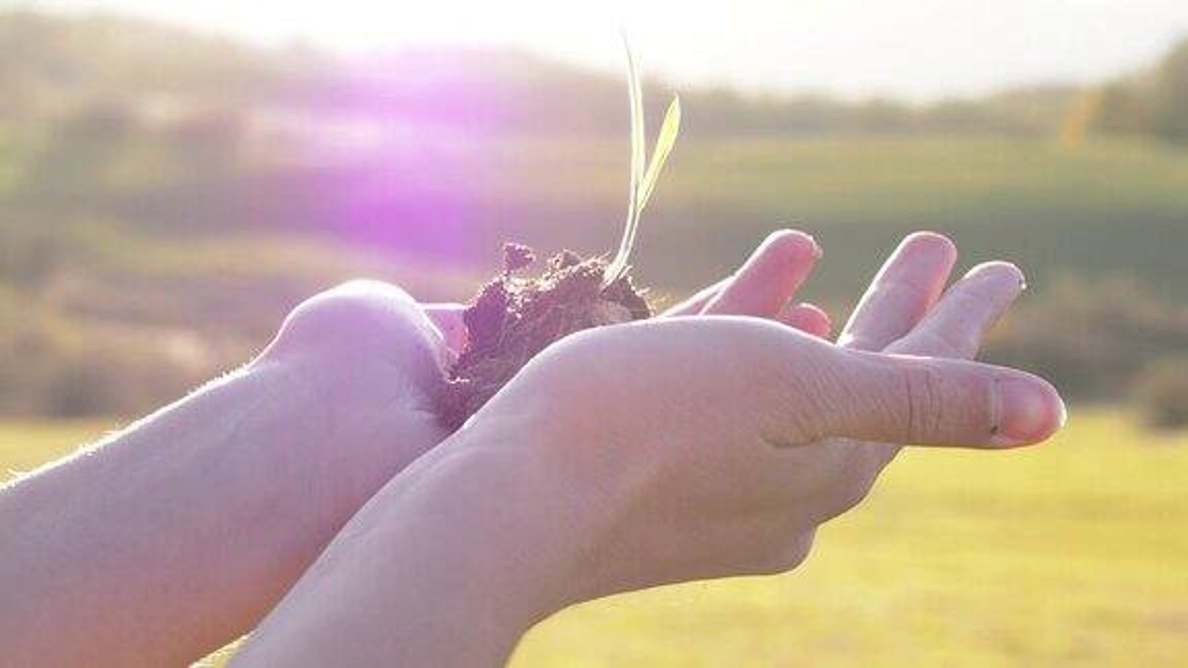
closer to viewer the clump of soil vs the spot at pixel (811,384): spot at pixel (811,384)
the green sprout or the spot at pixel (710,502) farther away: green sprout
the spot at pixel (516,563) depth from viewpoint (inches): 17.0
